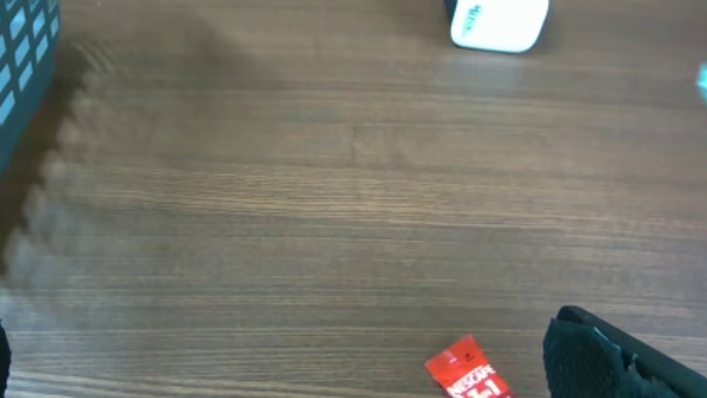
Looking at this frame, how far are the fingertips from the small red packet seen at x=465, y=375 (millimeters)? 254 millimetres.
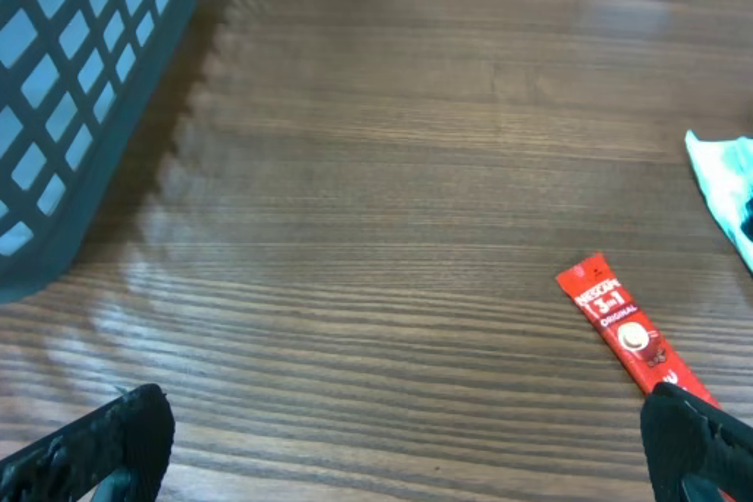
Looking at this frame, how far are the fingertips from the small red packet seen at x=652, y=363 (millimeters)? 217 millimetres.
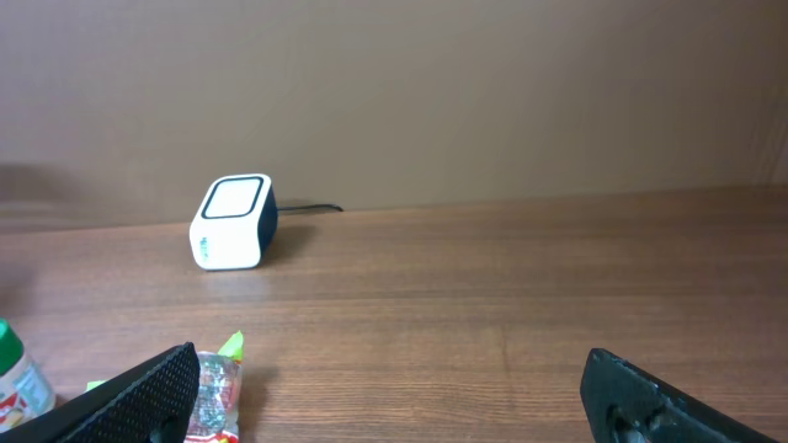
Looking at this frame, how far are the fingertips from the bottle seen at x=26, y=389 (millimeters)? 356 millimetres.
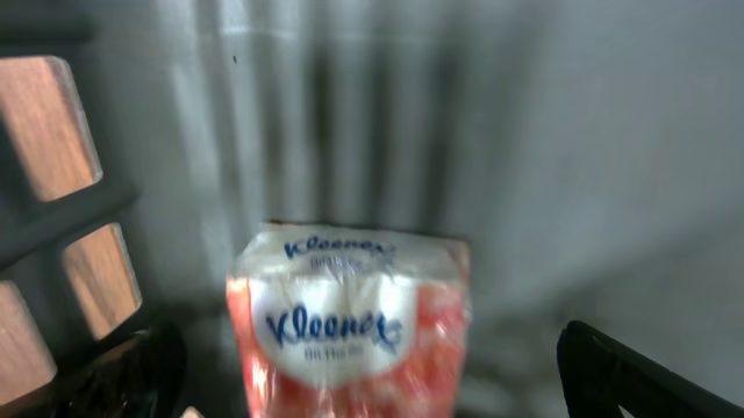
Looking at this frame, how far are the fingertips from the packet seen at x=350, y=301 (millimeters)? 22 millimetres.
